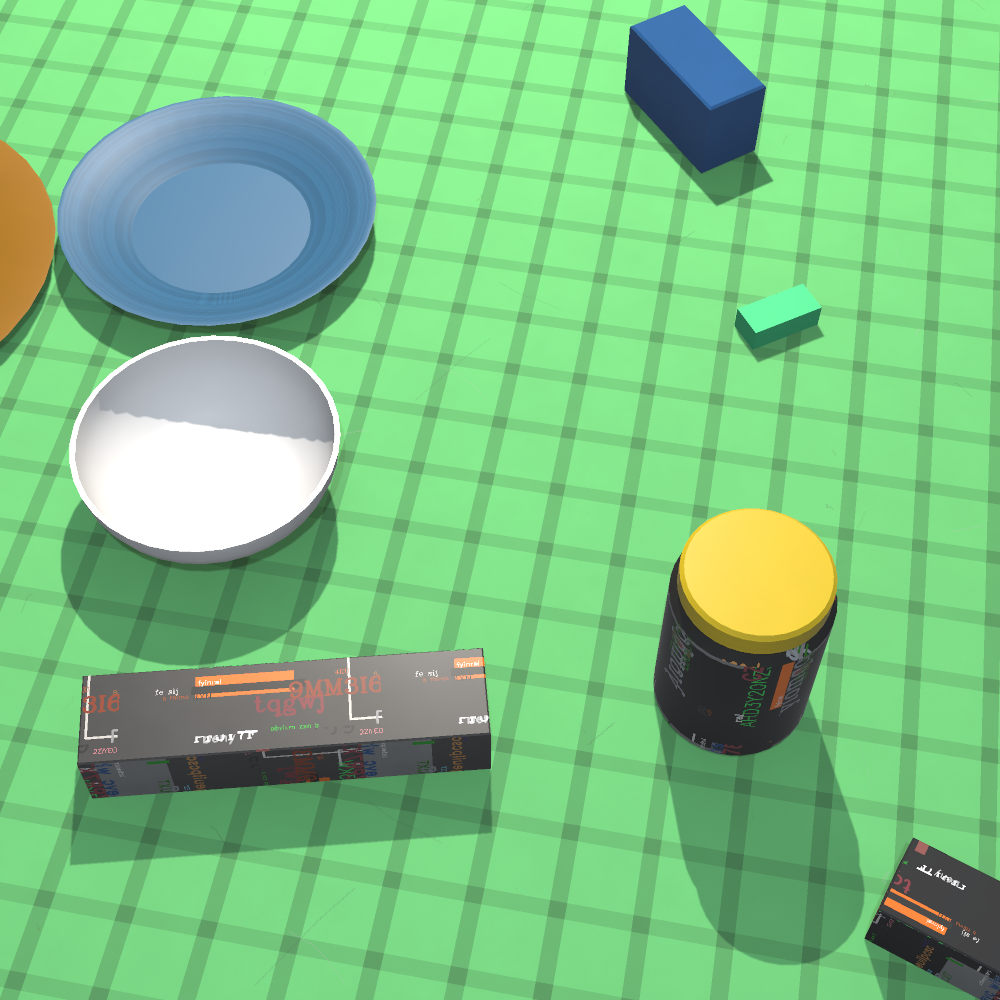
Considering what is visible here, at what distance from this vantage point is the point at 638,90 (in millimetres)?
1098

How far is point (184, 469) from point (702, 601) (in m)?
0.326

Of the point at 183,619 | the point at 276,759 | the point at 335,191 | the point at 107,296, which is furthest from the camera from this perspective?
the point at 335,191

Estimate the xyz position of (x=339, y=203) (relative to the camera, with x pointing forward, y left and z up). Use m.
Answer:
(1.040, 0.099, 0.183)

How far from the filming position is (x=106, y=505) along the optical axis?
89.6cm

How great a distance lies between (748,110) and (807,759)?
42.7 cm

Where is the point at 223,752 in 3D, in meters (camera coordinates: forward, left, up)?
(0.797, 0.131, -0.120)

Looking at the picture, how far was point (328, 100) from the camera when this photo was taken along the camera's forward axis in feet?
3.643

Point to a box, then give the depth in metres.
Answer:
(284, 723), 0.806 metres

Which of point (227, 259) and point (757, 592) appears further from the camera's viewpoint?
point (227, 259)

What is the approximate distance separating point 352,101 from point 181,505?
33.6 cm

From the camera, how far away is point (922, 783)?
833 millimetres

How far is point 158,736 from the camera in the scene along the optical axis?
802 mm

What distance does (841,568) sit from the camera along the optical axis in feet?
2.967

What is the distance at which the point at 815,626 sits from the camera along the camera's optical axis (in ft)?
2.475

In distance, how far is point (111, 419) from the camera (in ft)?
3.026

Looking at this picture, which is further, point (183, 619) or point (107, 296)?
point (107, 296)

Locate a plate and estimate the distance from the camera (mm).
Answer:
(216, 210), 1047 mm

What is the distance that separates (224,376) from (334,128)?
210 mm
